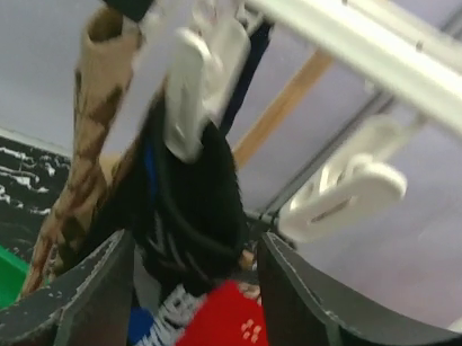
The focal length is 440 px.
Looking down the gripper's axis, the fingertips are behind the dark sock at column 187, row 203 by 0.015m.
